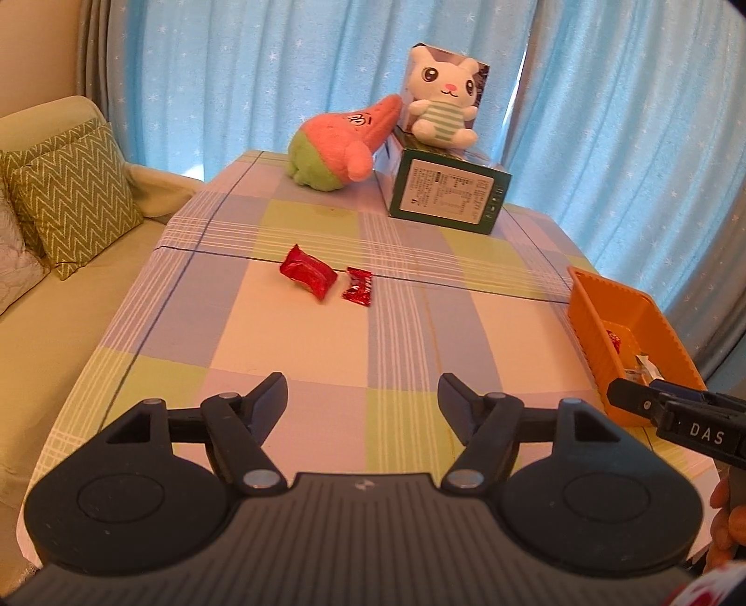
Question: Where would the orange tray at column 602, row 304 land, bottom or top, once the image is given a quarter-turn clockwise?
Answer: bottom

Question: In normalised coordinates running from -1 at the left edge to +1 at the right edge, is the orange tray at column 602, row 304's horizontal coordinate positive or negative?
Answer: positive

